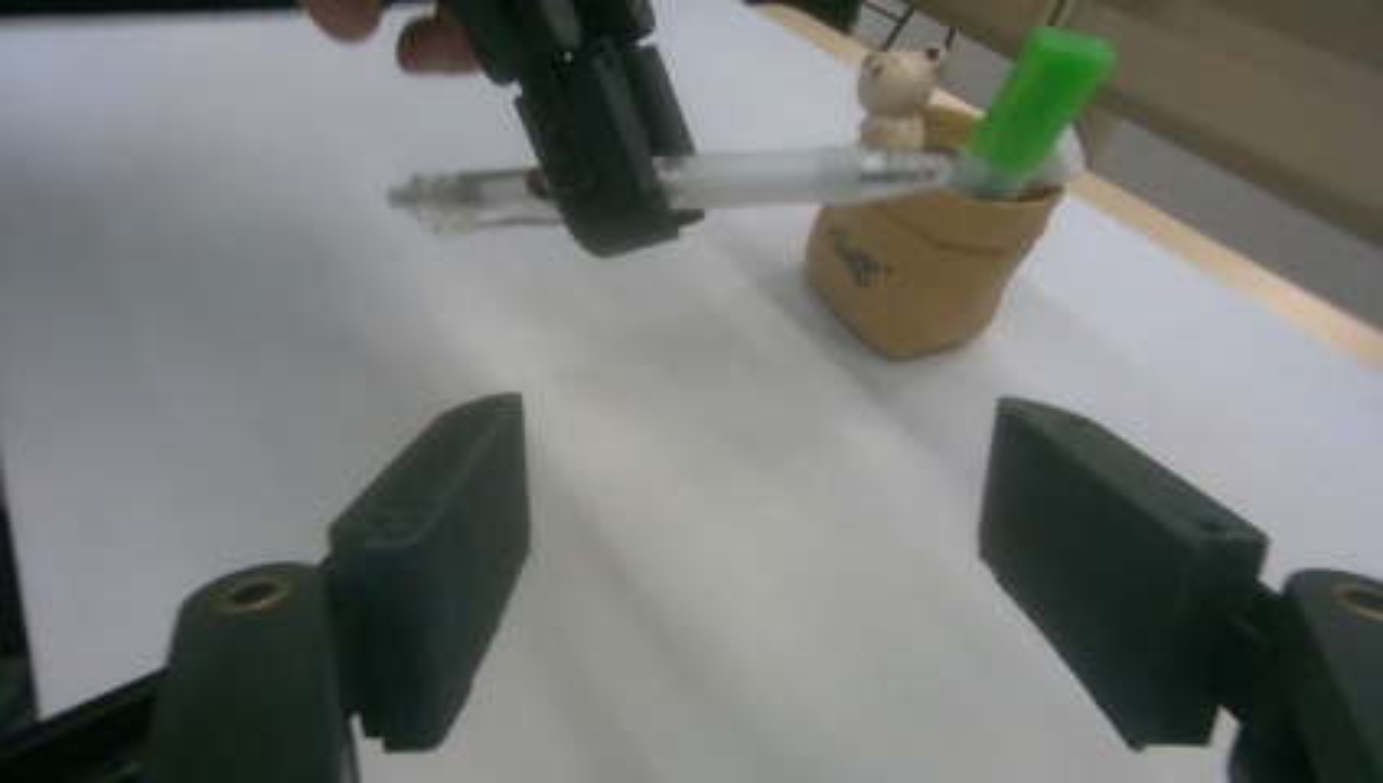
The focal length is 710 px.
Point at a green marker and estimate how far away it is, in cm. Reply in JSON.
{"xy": [1032, 99], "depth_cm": 21.4}
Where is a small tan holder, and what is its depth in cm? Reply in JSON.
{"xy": [927, 265], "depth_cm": 26.0}
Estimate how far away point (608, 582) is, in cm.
20.4
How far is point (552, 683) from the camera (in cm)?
18.2
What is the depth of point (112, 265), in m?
0.26
